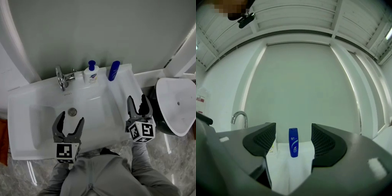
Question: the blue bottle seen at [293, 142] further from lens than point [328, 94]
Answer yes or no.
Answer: No.

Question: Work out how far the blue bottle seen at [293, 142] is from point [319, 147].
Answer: ~27.7 centimetres.

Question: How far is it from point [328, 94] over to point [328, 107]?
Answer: ~14.8 centimetres.

